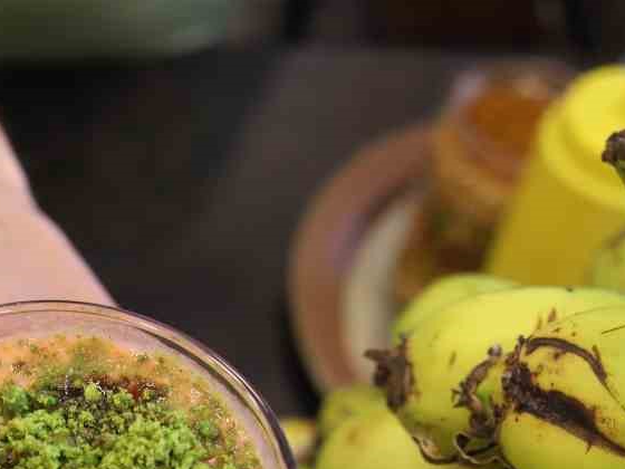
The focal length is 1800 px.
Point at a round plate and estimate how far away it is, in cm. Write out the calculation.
Location: (343, 249)
Edges: (315, 385), (392, 133)
Size in pixels = √((392 - 315)² + (385 - 133)²) = 264 px
Physical size ≈ 9.3 cm
Depth = focal length · physical size / size in pixels = 1800 · 9.3 / 264 = 63.4 cm
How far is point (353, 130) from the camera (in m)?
0.681
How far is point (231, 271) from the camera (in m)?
0.631
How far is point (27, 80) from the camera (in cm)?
69.3
